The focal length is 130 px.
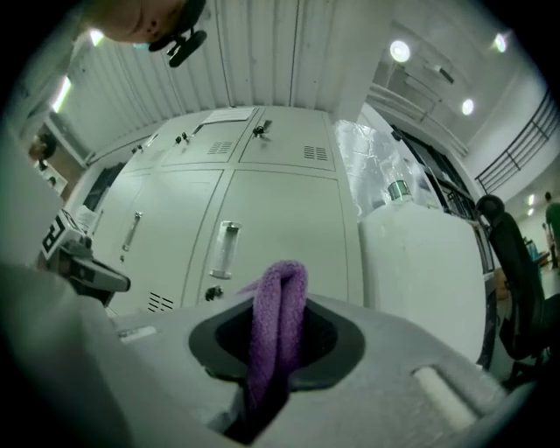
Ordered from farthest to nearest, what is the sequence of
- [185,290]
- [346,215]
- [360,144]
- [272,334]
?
[360,144] > [346,215] > [185,290] > [272,334]

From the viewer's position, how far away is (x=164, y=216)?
257mm

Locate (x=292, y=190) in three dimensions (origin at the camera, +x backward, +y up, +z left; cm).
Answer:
(-29.1, 7.8, -2.7)

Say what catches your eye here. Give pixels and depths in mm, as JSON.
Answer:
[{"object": "cloth", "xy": [278, 302], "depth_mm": 72}]

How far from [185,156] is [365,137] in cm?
78.7

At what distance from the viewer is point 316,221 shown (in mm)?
259

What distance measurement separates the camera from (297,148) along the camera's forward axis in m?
0.36

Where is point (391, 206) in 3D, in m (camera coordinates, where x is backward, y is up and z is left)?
(-0.221, 0.038, -0.225)

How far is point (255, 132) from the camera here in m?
0.34

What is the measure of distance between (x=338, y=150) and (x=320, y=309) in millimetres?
448

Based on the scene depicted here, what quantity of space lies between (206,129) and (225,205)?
0.41 metres

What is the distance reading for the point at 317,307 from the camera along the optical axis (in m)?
0.07

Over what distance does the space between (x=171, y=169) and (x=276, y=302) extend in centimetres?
47.8

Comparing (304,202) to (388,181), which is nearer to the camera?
(304,202)

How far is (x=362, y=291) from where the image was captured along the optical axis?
0.20 metres

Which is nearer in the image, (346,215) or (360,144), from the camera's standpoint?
(346,215)

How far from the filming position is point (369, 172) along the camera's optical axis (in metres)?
0.39

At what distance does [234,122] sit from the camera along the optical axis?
0.44m
